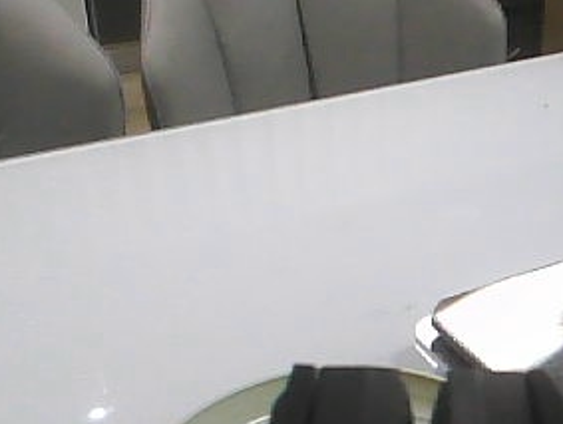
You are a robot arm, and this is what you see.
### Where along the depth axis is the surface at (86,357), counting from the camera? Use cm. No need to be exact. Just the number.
62

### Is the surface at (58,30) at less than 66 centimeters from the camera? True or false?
False.

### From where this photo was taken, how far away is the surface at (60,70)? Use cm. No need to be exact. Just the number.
111

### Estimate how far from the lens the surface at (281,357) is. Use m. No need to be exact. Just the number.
0.60

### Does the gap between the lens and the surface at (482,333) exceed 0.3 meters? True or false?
True.

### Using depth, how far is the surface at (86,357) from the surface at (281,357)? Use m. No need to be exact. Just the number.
0.12

